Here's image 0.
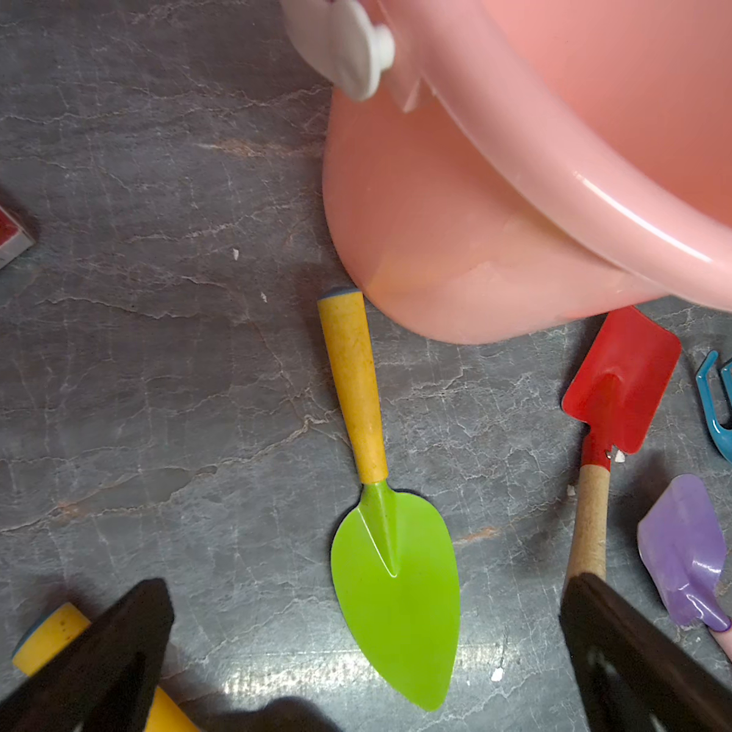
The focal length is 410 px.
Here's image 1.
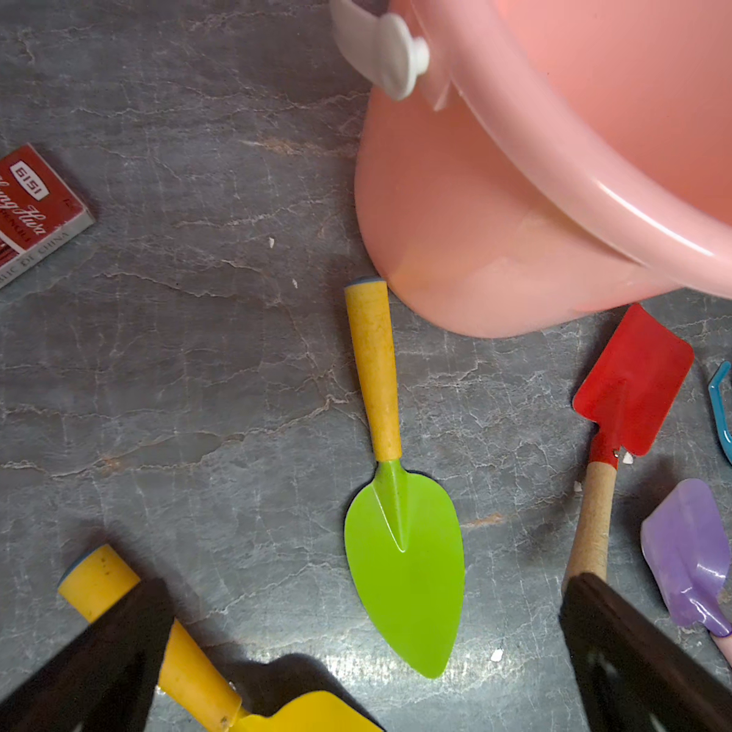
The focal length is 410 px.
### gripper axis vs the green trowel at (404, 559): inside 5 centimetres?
nope

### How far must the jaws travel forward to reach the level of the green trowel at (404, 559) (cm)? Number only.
11.0

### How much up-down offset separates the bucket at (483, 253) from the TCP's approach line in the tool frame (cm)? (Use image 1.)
up by 5.1

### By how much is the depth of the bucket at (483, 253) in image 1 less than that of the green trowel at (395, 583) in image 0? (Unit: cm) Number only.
7.2

